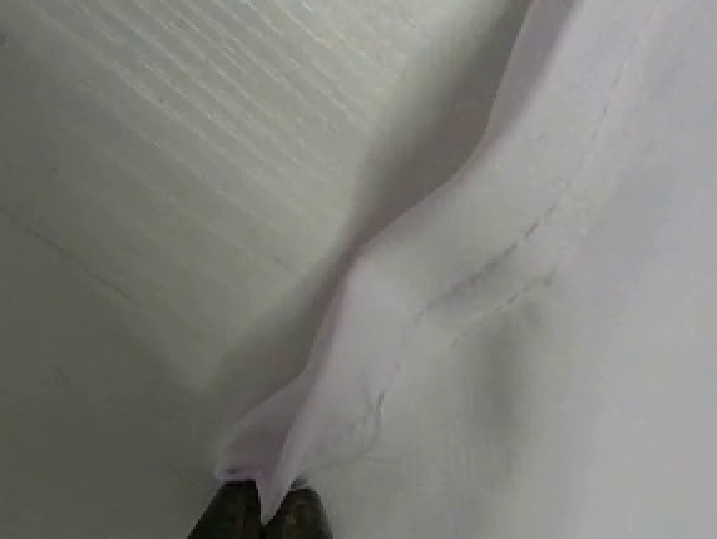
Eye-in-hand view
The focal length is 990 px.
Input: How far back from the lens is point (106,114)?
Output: Approx. 11.4 cm
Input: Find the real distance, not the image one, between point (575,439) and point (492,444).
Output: Approx. 1.4 cm
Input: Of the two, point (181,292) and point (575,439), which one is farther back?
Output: Point (575,439)
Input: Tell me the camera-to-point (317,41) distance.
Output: Approx. 11.6 cm
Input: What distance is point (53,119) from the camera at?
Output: Approx. 11.2 cm
